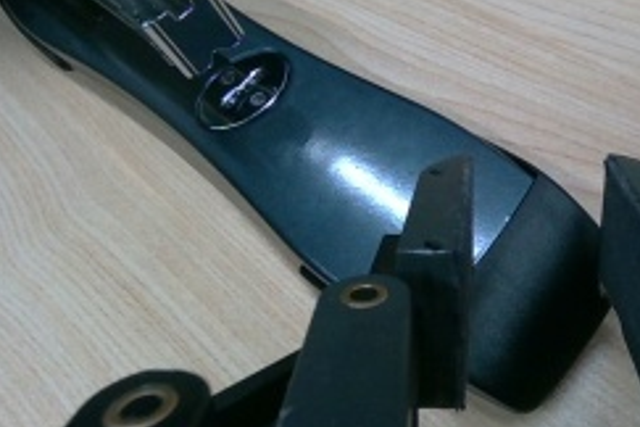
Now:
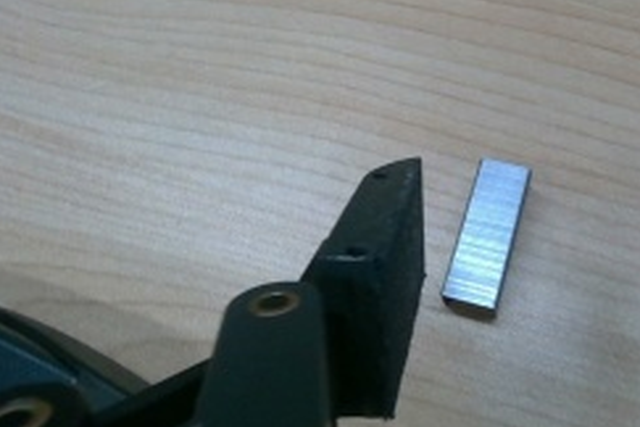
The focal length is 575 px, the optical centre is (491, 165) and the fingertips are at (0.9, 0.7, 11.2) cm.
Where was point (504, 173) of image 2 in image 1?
out of view
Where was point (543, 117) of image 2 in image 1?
out of view
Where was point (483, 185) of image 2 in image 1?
out of view
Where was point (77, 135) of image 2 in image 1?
[499, 14]
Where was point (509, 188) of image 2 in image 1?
out of view
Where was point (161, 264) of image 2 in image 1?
[569, 125]
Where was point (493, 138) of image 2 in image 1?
out of view
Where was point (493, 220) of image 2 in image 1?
out of view
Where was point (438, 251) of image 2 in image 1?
out of view
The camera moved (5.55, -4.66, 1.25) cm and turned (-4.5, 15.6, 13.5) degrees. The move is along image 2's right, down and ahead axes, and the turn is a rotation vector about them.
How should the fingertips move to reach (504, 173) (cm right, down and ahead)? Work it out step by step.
Same point in image 1: out of view, so can't triangulate
Depth by eye ≈ 13.8 cm
Right of the camera = (x - centre x) * depth / focal length = (504 - 491) * 13.8 / 575 = 0.3 cm
Down from the camera = (y - centre y) * depth / focal length = (173 - 165) * 13.8 / 575 = 0.2 cm
Offset = (right, down, depth) - fingertips = (0.3, 0.2, 13.8) - (0.9, 0.7, 11.2) = (-0.6, -0.5, 2.6) cm
Would closing now pinch that exact spot? no
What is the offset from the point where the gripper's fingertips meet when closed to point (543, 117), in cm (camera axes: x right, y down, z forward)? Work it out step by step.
Same point in image 1: out of view, so can't triangulate
Depth by eye ≈ 15.5 cm
Right of the camera = (x - centre x) * depth / focal length = (543 - 491) * 15.5 / 575 = 1.4 cm
Down from the camera = (y - centre y) * depth / focal length = (117 - 165) * 15.5 / 575 = -1.3 cm
Offset = (right, down, depth) - fingertips = (1.4, -1.3, 15.5) - (0.9, 0.7, 11.2) = (0.5, -2.0, 4.3) cm
Would closing now pinch that exact spot? no
